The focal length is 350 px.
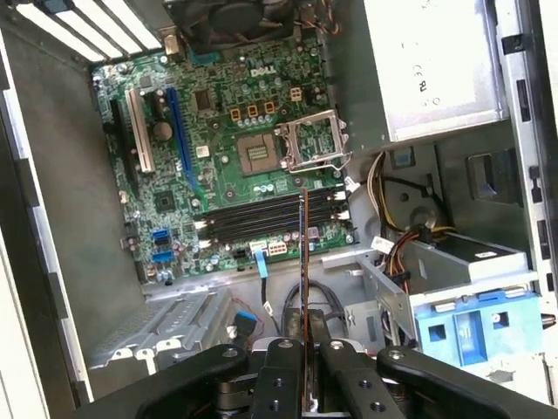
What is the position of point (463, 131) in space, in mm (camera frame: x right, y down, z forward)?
(132, -59, 245)

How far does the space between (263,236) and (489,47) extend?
256 millimetres

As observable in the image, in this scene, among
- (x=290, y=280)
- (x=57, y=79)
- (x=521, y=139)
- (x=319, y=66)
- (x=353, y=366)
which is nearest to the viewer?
(x=353, y=366)

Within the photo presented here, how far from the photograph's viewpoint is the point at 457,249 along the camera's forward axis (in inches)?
11.01

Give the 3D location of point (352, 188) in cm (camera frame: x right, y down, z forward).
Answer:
(7.9, -2.7, 37.2)

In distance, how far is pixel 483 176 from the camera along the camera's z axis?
23.4 cm

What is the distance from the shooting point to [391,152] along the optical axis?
37.9 cm

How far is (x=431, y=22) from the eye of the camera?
0.735 feet

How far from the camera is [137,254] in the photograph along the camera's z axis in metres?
0.377

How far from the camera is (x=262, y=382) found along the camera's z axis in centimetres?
8.7

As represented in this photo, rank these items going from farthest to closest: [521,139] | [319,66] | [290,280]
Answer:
[290,280] > [319,66] > [521,139]

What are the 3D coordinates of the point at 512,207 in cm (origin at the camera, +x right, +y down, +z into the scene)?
(16.7, -0.4, 24.5)

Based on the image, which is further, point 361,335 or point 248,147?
point 248,147

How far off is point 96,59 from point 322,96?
0.241 metres

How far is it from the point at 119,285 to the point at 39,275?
0.123m

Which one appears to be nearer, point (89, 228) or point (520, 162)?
point (520, 162)

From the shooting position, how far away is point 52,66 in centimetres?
30.9

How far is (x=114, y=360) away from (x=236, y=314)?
134 millimetres

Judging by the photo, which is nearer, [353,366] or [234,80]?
[353,366]

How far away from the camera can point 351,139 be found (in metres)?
0.337

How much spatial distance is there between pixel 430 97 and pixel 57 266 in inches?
10.78

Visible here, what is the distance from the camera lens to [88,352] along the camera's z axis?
261 mm

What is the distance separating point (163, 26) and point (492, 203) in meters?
0.330
